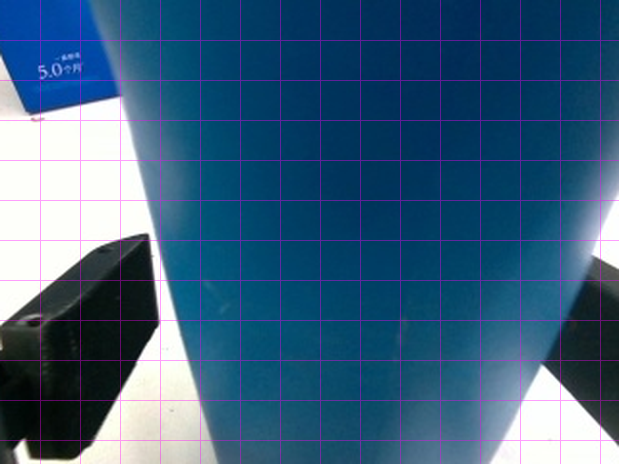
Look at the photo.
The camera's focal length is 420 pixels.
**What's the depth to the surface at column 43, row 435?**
Roughly 6.4cm from the viewpoint.

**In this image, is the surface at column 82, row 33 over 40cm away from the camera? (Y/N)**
N

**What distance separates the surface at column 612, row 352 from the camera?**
Estimated at 7.4cm.

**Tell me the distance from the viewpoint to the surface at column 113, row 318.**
Around 7.9cm.

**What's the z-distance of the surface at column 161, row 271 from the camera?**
It's 20.3cm away.

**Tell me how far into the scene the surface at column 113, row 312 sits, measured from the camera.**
Depth: 7.9cm.

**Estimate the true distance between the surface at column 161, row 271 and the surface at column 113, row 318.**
It comes to 12.9cm.

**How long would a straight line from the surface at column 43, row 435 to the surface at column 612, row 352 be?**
Looks like 9.5cm.

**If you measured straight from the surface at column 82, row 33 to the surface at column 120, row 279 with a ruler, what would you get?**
Roughly 30.8cm in a straight line.

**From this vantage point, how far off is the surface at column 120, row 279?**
It's about 8.2cm away.

